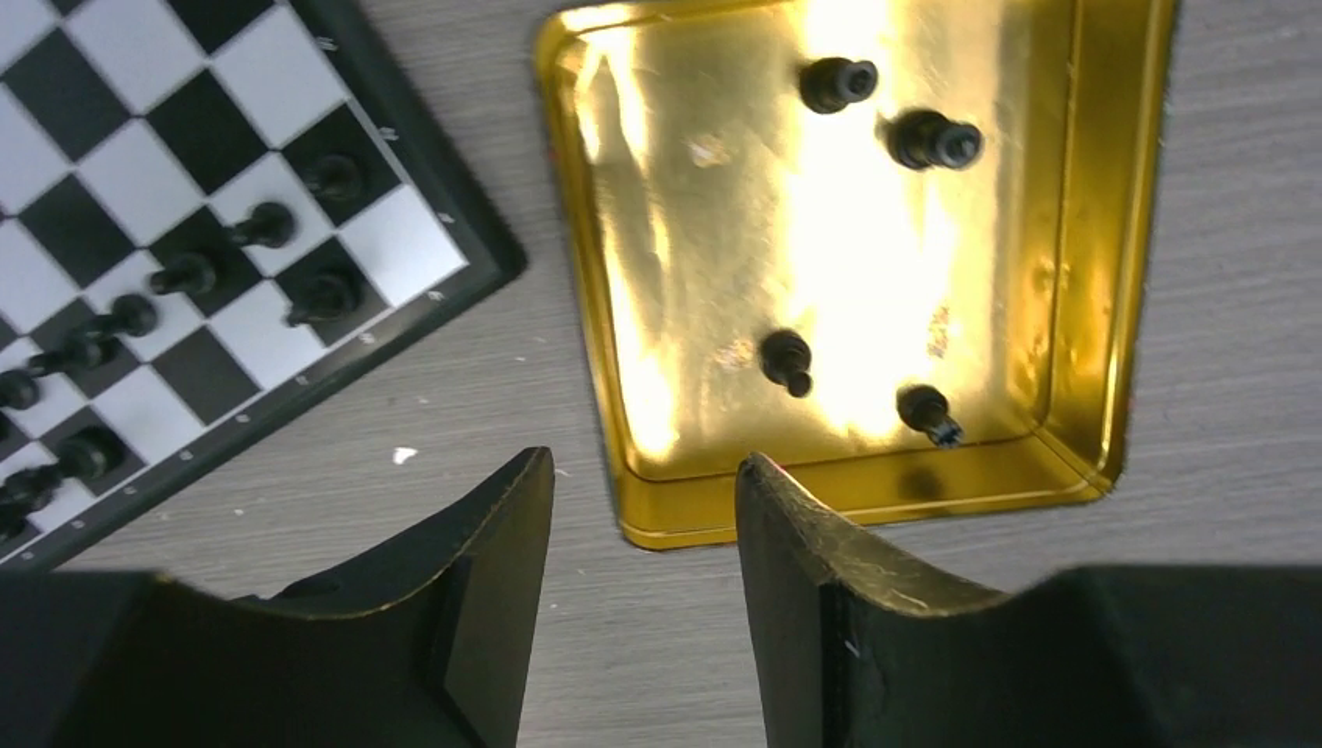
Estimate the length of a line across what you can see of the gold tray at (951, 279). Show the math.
Actual size ≈ 16.7 cm
Edges: (577, 274), (1143, 274)
Size in the image = 1143 - 577 = 566 px
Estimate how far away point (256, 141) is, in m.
0.222
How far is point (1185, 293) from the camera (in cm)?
24.9
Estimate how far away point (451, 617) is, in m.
0.075
